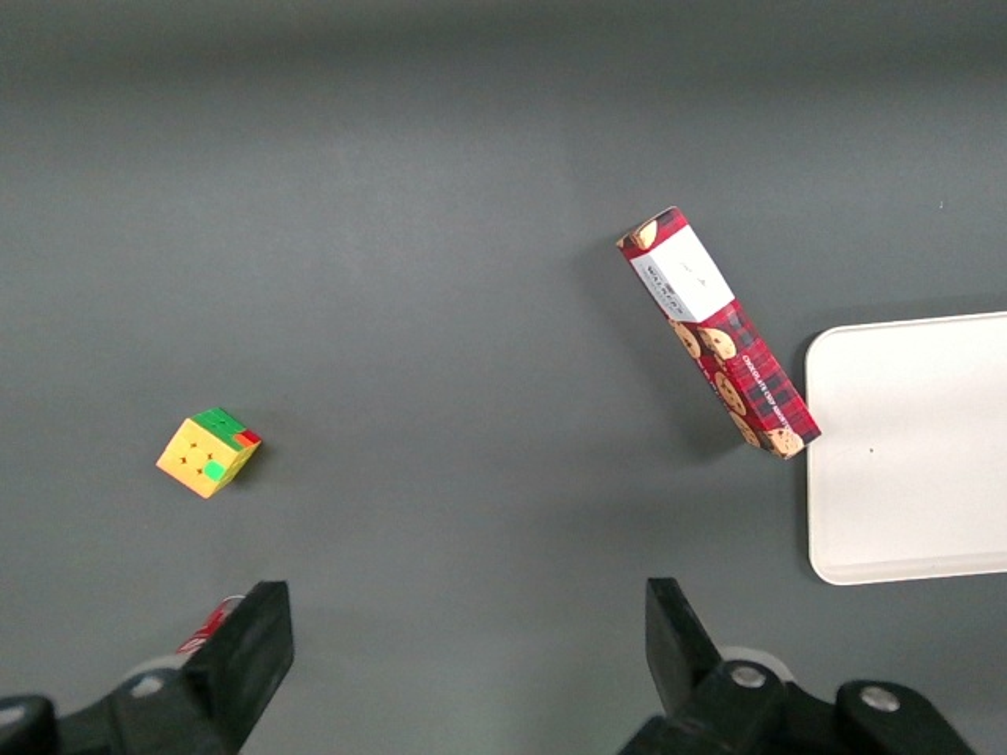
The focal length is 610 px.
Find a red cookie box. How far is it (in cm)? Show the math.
Position in the image: (704, 313)
Edges: (646, 224), (796, 453)
Apparent size = √((796 - 646)² + (453 - 224)²) = 274 px
Actual size ≈ 23.6 cm
Depth = focal length × actual size / apparent size = 610 × 23.6 / 274 = 52.5 cm
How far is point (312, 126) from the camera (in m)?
0.57
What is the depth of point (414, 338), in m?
0.60
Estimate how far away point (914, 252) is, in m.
0.58
